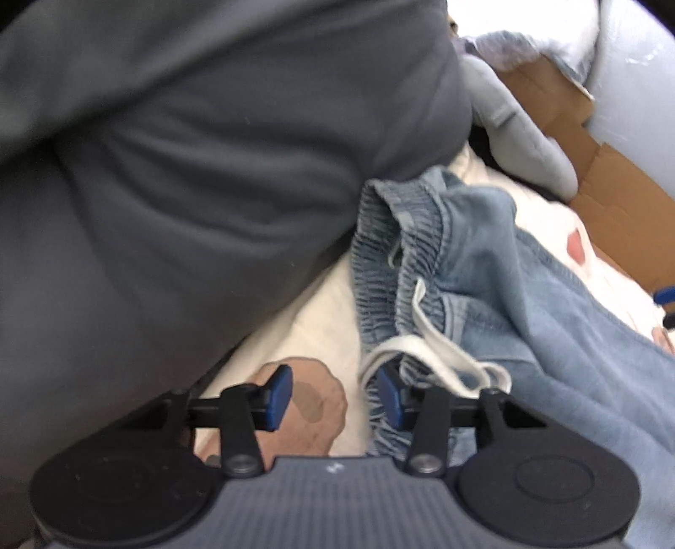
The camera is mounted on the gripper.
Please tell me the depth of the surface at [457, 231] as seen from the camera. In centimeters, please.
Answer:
around 23.9 cm
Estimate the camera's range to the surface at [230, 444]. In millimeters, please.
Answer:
around 64 mm
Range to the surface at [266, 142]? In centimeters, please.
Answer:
around 18.0 cm
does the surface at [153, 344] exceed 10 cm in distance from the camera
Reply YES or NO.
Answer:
YES
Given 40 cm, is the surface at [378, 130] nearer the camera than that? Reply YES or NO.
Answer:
YES
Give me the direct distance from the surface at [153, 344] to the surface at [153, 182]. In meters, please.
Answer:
around 0.095 m
